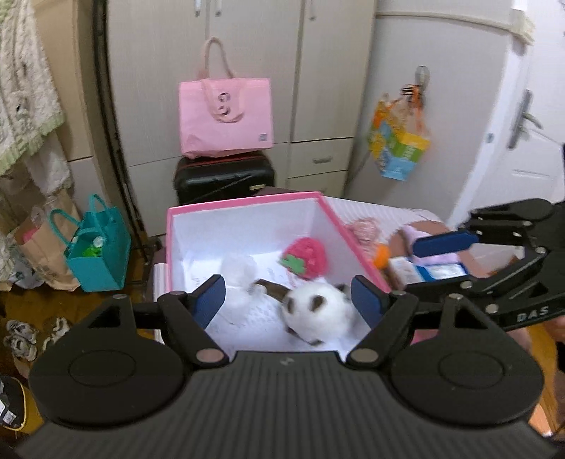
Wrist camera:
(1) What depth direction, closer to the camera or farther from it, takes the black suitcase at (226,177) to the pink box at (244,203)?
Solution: Closer
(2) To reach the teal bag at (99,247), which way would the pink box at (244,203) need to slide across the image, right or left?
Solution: Left
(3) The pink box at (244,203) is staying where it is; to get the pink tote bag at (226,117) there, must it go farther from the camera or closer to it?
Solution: Closer
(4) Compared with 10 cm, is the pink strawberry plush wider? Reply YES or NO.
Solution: NO
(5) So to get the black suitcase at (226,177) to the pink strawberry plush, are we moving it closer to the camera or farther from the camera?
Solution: Closer
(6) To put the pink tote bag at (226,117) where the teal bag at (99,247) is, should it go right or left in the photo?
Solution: Left
